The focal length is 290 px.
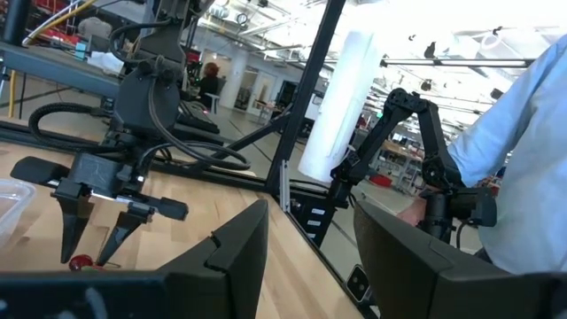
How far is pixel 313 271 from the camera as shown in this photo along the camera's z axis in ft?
1.637

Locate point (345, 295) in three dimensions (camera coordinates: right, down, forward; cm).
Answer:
(9.7, 21.6, 46.4)

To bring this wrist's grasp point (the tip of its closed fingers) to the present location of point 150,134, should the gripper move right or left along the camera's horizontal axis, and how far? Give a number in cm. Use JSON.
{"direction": "left", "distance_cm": 14.5}

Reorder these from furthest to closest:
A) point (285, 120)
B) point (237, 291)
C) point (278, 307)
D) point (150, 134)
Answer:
point (285, 120) > point (278, 307) > point (150, 134) > point (237, 291)

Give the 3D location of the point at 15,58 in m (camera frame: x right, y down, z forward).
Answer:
(-0.789, -0.303, 0.830)

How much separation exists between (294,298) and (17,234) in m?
0.362

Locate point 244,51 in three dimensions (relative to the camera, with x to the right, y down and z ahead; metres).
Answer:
(-0.653, -1.765, 4.550)

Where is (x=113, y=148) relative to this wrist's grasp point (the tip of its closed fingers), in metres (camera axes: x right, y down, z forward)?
(-0.185, -0.034, 0.180)

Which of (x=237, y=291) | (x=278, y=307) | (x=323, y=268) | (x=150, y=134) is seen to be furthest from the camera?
(x=323, y=268)

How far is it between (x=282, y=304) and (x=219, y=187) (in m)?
0.377

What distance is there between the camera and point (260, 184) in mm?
782

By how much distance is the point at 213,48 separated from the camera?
452.0 centimetres

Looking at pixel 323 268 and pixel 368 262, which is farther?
pixel 323 268

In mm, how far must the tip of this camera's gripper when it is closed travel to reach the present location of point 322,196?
870

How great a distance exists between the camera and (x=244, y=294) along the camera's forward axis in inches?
2.74

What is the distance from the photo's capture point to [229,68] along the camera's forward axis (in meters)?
4.549

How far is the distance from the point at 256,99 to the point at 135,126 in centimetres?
431.8

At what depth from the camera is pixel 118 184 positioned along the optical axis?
0.281m

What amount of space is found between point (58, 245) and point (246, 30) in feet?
15.643

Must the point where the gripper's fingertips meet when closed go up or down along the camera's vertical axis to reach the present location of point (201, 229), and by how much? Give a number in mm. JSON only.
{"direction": "down", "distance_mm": 95}

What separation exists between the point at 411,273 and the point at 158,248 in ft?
1.355

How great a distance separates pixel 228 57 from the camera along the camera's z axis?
4.575 m

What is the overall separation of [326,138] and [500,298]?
3.617 meters

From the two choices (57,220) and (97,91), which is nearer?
(57,220)

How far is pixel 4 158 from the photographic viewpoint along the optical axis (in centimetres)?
50.3

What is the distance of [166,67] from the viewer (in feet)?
0.899

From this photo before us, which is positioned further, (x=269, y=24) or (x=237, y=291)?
(x=269, y=24)
